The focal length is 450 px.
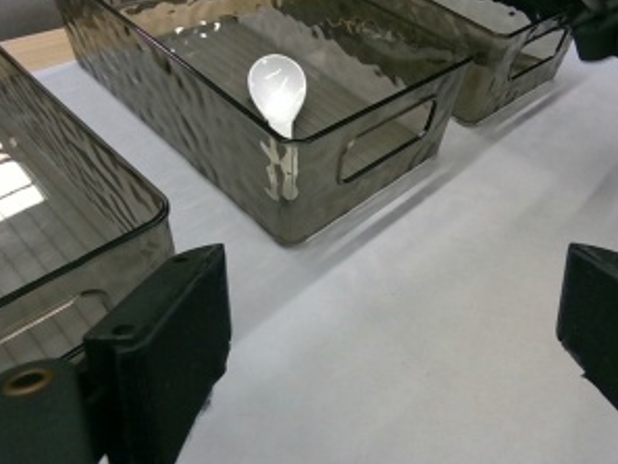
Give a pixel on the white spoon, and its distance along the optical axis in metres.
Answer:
[275, 88], 0.336 metres

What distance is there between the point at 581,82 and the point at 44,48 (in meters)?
0.478

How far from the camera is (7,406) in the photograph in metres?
0.059

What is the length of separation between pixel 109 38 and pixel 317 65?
0.160 meters

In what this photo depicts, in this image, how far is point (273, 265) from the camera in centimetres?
25.3

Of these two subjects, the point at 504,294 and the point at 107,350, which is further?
the point at 504,294

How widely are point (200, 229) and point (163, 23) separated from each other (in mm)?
233

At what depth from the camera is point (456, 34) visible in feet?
1.041

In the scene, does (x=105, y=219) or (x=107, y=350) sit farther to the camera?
(x=105, y=219)

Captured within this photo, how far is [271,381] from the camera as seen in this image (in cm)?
20.9

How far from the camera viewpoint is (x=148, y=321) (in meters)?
0.069

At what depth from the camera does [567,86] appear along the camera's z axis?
0.410 meters

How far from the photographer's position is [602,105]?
392 millimetres

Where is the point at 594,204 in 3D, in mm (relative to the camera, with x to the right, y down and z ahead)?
(202, -19, 299)

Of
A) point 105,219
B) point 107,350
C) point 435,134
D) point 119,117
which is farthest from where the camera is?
point 119,117

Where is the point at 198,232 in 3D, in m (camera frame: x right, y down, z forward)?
(-0.062, 0.000, 0.266)

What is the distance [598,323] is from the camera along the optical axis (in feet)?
0.262

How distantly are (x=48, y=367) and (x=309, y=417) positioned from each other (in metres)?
0.151
